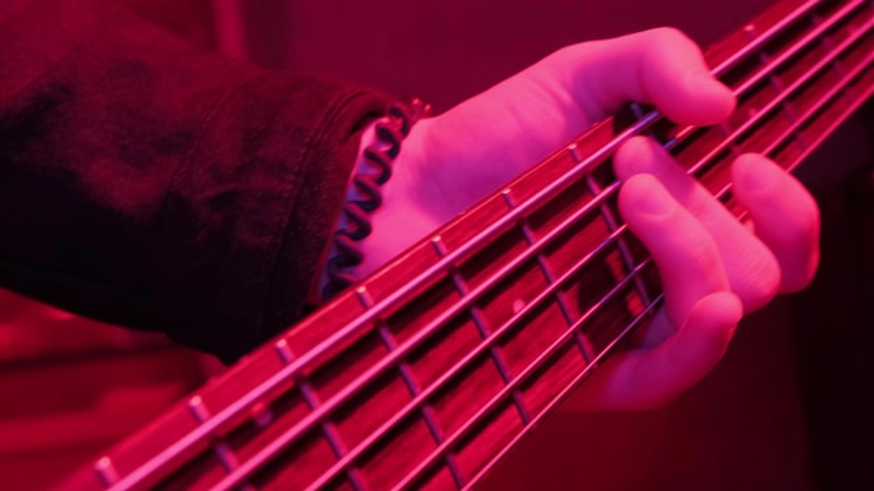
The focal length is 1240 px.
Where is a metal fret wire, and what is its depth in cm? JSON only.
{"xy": [552, 274], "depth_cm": 34.7}
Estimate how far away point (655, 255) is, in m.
0.368
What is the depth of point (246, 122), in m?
0.382
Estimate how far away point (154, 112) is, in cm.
38.2
